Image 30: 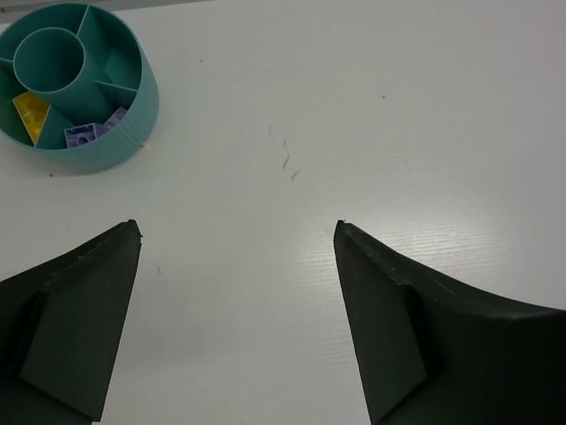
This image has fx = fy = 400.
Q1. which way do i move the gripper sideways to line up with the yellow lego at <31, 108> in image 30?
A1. left

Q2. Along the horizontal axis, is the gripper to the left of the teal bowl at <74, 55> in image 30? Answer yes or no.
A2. No.

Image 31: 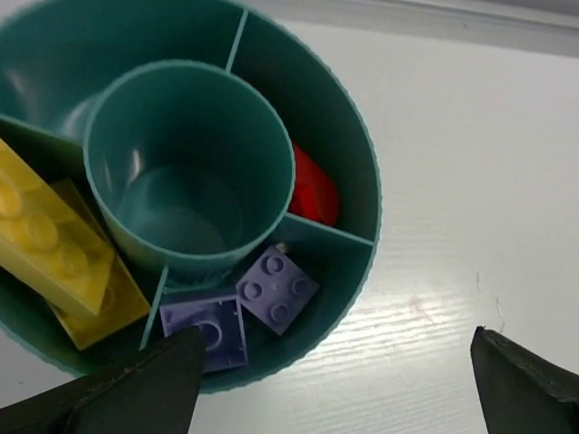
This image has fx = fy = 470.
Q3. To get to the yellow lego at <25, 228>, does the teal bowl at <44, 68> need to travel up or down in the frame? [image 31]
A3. down

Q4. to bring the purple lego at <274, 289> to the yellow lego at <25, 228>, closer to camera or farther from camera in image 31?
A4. closer

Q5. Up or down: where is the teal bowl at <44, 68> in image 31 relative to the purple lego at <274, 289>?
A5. up

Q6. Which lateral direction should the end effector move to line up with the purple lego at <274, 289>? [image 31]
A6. left

